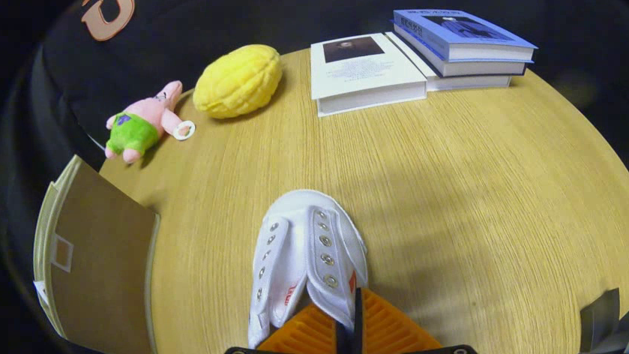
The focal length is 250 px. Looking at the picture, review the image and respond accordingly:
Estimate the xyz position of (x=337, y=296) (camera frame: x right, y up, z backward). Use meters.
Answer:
(0.011, -0.076, -0.121)

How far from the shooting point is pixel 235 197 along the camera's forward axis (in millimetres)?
320

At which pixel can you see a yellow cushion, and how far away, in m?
(239, 80), 0.365 m

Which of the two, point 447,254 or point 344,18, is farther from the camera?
point 344,18

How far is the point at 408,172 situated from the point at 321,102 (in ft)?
0.588

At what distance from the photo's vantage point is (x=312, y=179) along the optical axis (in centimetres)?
30.2

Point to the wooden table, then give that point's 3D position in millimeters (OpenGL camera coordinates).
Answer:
(478, 195), at (180, -21, -227)

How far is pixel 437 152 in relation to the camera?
0.275 metres

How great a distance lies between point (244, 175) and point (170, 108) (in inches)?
15.26

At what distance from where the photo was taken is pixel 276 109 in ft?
1.369

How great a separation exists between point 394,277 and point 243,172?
25.3 centimetres

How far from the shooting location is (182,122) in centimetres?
47.4

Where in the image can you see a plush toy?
(138,124)

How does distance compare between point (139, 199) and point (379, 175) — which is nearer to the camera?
point (379, 175)

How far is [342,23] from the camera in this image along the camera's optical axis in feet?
1.675

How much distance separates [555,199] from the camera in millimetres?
188

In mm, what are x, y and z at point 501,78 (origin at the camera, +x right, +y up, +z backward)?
(311, 205, -299)

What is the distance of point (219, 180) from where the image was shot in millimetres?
349

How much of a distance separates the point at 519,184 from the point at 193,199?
17.50 inches

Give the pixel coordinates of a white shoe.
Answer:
(307, 259)

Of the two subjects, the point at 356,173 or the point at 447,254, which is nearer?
the point at 447,254
